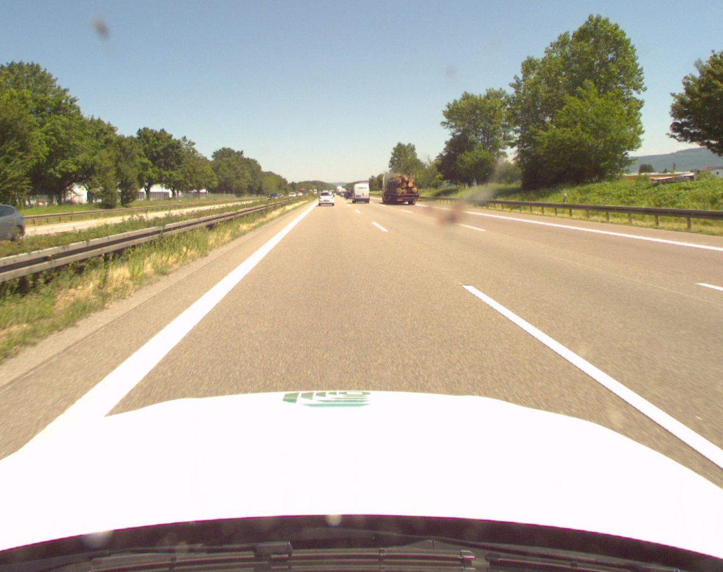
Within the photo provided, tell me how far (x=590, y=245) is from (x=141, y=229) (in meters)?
11.6

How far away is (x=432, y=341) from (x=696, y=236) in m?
15.6

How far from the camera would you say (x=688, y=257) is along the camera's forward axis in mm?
12767

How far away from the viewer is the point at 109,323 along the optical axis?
633 cm

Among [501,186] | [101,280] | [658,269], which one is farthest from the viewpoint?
[501,186]

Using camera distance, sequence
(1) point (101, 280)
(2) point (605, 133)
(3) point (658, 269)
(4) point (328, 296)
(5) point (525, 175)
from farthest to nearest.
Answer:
(5) point (525, 175), (2) point (605, 133), (3) point (658, 269), (1) point (101, 280), (4) point (328, 296)

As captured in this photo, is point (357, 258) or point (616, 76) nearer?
point (357, 258)

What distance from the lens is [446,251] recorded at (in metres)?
13.8

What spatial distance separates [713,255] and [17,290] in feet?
45.7

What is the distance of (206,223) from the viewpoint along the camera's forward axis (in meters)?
17.6

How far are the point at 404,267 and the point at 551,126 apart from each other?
44.6 metres

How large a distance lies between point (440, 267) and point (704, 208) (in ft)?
61.6

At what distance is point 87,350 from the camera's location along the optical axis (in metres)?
5.36

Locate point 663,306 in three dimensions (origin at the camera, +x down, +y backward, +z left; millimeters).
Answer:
(201, -7469, -3843)

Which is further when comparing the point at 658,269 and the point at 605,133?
the point at 605,133

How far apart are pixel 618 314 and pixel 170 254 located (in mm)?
8524

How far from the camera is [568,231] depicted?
20493 mm

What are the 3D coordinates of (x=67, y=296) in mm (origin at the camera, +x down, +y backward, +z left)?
(140, -7590, 4255)

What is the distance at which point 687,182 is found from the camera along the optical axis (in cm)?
2792

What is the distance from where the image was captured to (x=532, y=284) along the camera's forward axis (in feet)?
29.9

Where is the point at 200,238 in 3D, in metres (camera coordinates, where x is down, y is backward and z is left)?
(-1.25, -14.20, 4.38)

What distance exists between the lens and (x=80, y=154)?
231ft

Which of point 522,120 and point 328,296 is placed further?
point 522,120
